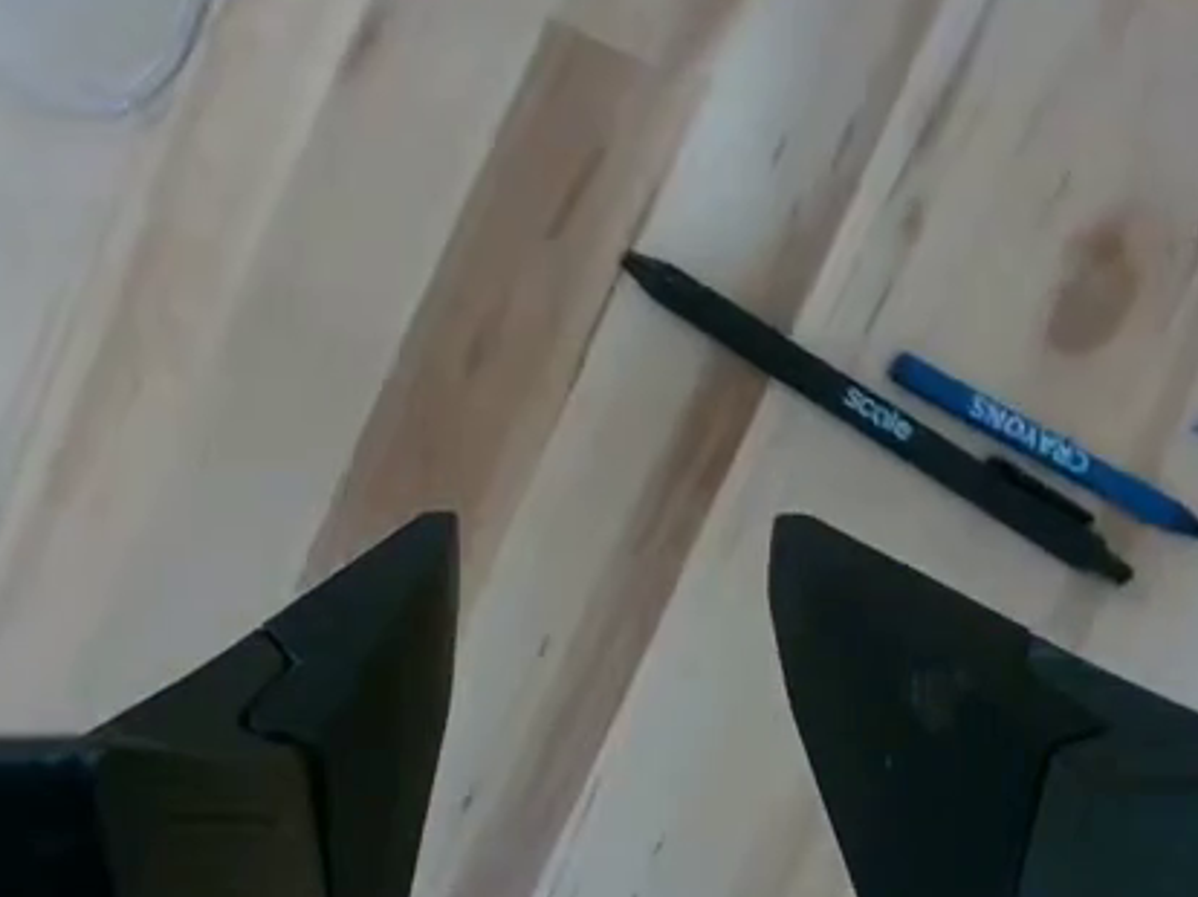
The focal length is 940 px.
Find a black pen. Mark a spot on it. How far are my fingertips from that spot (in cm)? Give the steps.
Where the fingertips would meet: pixel (631, 563), depth: about 11.0 cm
Black pen: pixel (869, 415), depth: about 22.6 cm
Ahead = object depth - fingertip depth = 22.6 - 11.0 = 11.6 cm
Right of the fingertips: about 6.8 cm
Down from the fingertips: about -1.5 cm
Total distance = sqrt(ahead^2 + right^2 + down^2) = sqrt(11.6^2 + 6.8^2 + (-1.5)^2) = 13.5 cm
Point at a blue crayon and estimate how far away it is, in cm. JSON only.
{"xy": [1048, 444], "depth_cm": 22.4}
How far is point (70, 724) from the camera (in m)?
0.240
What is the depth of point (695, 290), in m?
0.228
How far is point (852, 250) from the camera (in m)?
0.230
